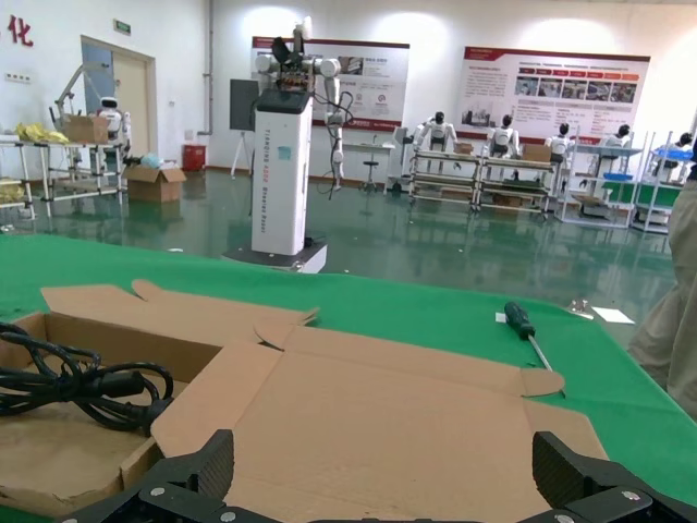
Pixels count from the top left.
farther from camera (the lid near (403, 415) vs the point at (529, 55)) = the point at (529, 55)
measured depth of the point at (350, 156) = 6.8 m
the point at (526, 128) compared to the point at (343, 283), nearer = the point at (343, 283)
greater camera distance (the point at (118, 486), the point at (579, 201)) = the point at (579, 201)
3D distance between the point at (35, 60) and the lid near (403, 415) = 6.2 m
the point at (35, 60) camera distance = 4.8 m
real distance the point at (118, 486) to the point at (579, 201) = 6.5 m
